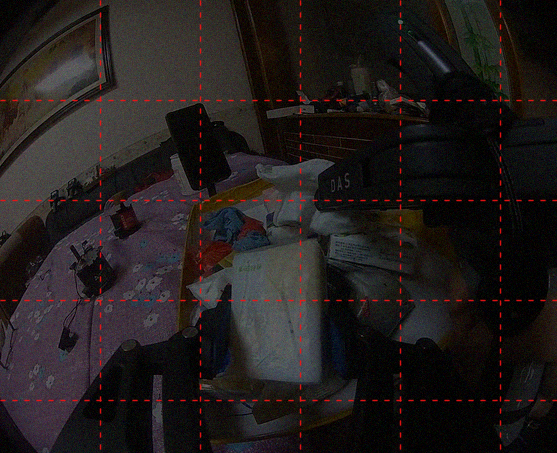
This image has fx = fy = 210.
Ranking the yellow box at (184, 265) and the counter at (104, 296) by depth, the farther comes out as the counter.
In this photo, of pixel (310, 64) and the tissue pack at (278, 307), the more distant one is pixel (310, 64).
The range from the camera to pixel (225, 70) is 145 centimetres.
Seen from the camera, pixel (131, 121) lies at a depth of 126 centimetres.
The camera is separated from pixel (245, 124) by 176 centimetres.
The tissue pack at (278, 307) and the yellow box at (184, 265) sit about 13 centimetres from each other.
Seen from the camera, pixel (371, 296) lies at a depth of 12 centimetres.
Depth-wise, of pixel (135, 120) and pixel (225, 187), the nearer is pixel (225, 187).
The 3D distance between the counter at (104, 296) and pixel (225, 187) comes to 34 centimetres.
